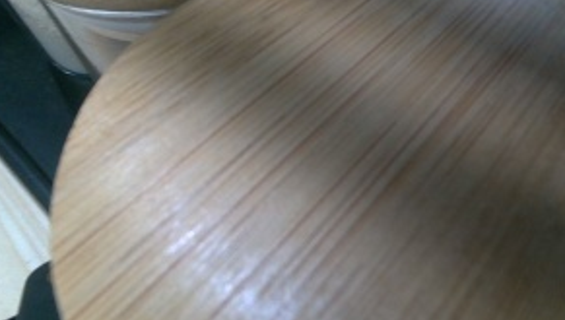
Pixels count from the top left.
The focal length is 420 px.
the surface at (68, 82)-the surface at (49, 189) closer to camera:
surface at (49, 189)
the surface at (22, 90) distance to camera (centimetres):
18
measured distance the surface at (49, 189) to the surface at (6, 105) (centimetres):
5
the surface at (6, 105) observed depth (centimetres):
18
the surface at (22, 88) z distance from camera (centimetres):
18
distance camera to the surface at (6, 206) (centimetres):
17
